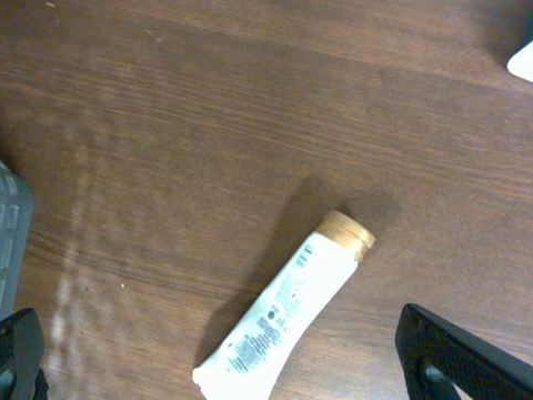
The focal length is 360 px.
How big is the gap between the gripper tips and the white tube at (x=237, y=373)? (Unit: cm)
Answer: 24.8
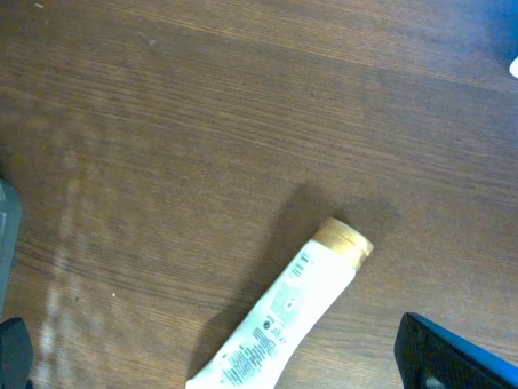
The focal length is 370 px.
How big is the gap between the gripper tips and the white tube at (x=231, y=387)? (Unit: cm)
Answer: 24.9
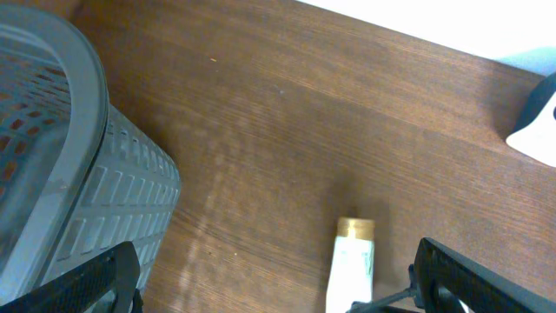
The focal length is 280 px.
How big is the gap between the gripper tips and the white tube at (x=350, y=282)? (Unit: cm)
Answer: 30.5
